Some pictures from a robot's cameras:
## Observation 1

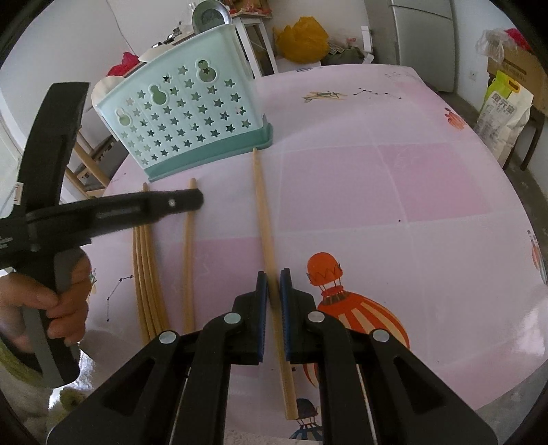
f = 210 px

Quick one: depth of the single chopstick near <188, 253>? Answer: 16.3cm.
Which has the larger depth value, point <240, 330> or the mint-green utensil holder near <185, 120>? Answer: The mint-green utensil holder near <185, 120>.
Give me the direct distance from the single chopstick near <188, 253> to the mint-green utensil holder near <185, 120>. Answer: 14.1cm.
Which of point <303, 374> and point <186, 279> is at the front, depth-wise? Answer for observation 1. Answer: Point <303, 374>.
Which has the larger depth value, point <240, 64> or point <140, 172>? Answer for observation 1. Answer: Point <140, 172>.
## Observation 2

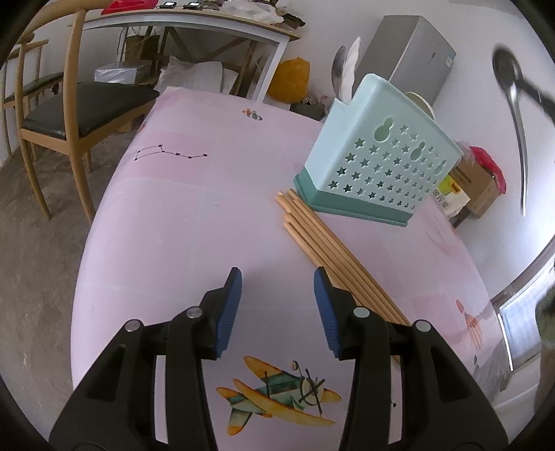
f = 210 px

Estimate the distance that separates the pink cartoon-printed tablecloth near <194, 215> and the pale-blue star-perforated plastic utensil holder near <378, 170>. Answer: 17.5cm.
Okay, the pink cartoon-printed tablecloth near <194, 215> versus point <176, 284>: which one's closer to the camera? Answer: Point <176, 284>.
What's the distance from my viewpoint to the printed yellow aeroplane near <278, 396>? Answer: 8.5cm.
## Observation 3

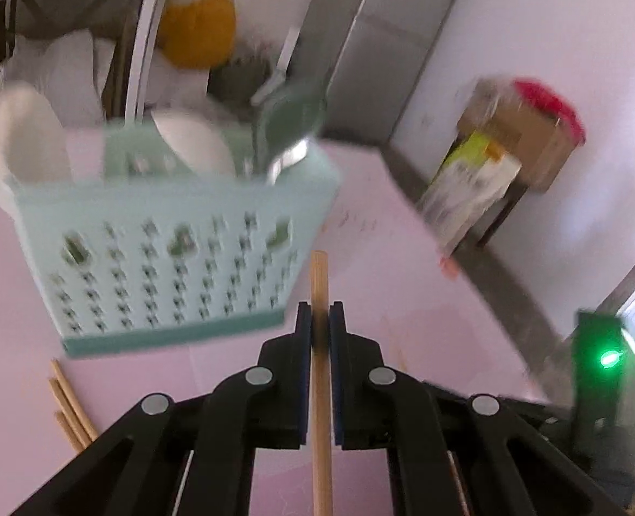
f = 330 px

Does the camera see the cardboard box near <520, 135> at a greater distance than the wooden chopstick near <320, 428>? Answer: Yes.
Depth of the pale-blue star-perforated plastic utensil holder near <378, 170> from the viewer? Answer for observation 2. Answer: 19.3cm.
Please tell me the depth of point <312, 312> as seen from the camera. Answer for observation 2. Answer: 13.2cm.
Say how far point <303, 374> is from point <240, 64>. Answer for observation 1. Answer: 23.8cm.
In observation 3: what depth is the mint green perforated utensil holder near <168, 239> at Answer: 15.4cm.
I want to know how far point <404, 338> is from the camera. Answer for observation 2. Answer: 6.2cm.
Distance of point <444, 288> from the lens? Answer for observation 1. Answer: 9.3cm.
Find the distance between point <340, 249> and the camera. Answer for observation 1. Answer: 13.1cm.
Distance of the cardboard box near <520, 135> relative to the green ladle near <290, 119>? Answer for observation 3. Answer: 128.8cm.
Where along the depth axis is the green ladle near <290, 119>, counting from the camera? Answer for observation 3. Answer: 16.5cm.
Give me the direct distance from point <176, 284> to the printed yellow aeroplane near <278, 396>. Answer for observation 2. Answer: 8.5cm.
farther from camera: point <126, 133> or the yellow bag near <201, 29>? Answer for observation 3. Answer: The yellow bag near <201, 29>.
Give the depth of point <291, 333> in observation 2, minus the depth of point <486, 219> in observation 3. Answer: -138.8cm.
